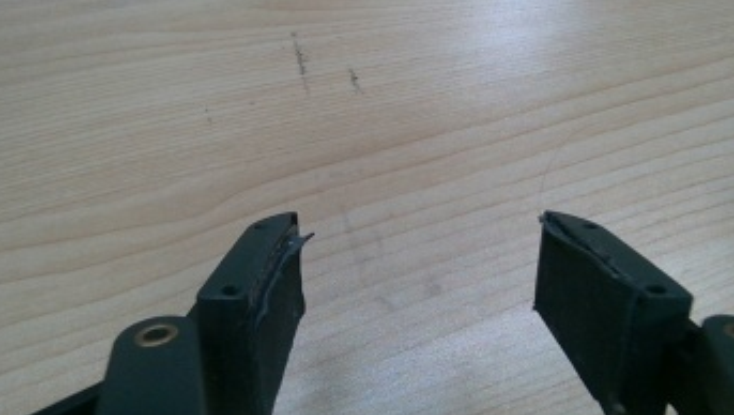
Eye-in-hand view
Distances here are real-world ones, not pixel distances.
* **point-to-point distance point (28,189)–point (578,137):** 21.6 centimetres
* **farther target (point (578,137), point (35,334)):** point (578,137)
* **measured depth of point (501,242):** 16.1 centimetres
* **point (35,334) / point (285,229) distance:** 11.0 centimetres
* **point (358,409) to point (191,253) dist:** 7.8 centimetres
